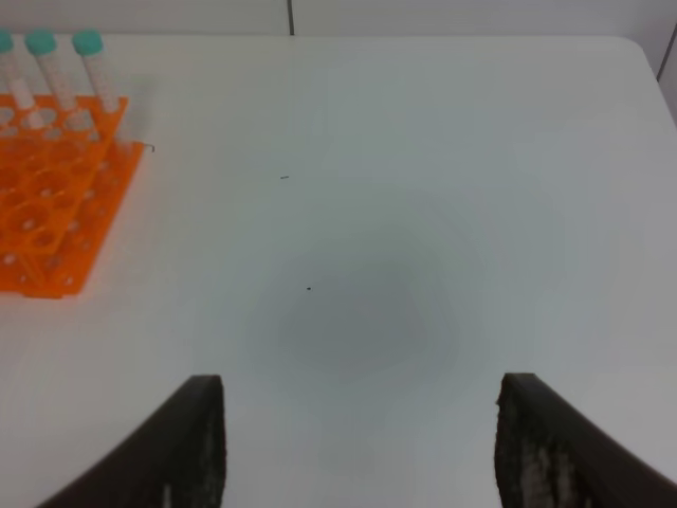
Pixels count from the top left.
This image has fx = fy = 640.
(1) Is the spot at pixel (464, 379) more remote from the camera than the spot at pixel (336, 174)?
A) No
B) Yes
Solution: A
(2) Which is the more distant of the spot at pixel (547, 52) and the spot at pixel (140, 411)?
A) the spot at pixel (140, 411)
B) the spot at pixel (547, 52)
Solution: B
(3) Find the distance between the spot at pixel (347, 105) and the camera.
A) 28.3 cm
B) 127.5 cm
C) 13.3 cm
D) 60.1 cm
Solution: D
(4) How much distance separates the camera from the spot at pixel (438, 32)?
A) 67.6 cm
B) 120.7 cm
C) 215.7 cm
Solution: A
